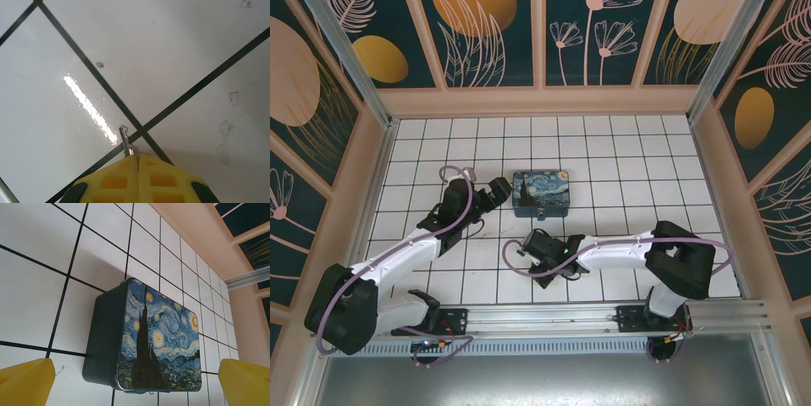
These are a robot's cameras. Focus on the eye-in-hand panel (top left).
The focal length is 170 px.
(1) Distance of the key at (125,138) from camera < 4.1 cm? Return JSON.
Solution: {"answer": false}
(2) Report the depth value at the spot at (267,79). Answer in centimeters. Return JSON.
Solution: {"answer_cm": 8.4}
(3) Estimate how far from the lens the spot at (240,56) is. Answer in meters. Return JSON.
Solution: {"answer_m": 0.085}
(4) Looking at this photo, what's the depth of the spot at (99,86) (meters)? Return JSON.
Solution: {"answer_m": 0.097}
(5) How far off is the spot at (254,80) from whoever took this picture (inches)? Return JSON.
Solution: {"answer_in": 3.3}
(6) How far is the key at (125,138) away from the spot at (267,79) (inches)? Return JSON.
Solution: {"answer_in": 3.2}
